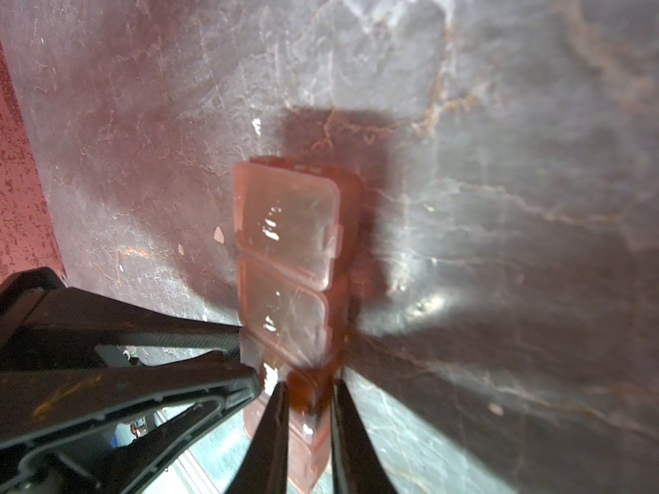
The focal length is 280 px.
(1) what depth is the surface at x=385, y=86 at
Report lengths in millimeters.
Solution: Around 74 mm
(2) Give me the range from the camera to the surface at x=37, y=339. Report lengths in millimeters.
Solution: Around 94 mm
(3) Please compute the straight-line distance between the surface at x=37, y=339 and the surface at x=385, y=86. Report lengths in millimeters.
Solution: Around 143 mm
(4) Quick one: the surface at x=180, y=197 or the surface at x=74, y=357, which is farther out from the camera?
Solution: The surface at x=180, y=197
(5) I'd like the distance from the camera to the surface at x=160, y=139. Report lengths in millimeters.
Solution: Around 150 mm
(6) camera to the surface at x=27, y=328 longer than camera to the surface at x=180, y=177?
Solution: No
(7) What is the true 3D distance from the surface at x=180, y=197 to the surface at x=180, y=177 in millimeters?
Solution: Around 11 mm
